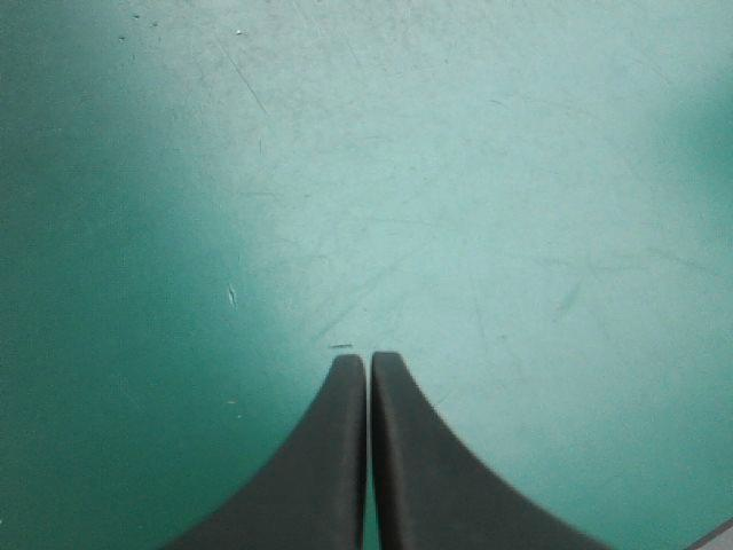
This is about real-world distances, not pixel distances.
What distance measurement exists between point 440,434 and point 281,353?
0.508ft

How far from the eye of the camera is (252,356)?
0.231 metres

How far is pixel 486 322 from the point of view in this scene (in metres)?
0.240

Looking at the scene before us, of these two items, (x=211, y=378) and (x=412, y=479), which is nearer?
(x=412, y=479)

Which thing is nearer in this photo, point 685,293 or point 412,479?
point 412,479

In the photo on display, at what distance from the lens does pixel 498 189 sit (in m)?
0.257

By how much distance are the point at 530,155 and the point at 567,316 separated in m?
0.075

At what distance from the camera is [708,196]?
0.262 m

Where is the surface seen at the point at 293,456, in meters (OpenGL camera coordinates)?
(-0.009, -0.029, -0.079)

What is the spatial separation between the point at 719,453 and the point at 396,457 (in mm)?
214

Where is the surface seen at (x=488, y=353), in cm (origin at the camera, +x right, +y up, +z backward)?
(5.3, -4.4, -23.7)

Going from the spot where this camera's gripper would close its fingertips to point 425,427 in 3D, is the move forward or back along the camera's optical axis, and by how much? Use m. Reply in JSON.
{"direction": "back", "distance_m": 0.034}

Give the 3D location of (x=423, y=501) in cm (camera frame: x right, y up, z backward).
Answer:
(0.7, -3.0, -6.7)

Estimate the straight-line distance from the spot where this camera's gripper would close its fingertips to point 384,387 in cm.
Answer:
2.3

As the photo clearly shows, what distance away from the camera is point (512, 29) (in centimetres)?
27.9

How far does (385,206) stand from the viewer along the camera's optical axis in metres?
0.252

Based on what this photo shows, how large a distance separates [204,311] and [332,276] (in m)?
0.055

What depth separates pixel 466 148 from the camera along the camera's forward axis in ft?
0.858

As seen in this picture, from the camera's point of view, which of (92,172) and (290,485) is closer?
(290,485)

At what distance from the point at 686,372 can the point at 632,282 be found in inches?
1.67

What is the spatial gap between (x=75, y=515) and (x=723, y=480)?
251 millimetres

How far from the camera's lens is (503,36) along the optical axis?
0.278 meters

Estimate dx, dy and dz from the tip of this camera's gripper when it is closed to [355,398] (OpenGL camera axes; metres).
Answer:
(-0.003, 0.006, 0.024)

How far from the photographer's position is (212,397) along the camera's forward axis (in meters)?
0.226

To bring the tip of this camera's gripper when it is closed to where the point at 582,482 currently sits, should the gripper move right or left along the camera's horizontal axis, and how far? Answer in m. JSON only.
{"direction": "right", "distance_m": 0.085}
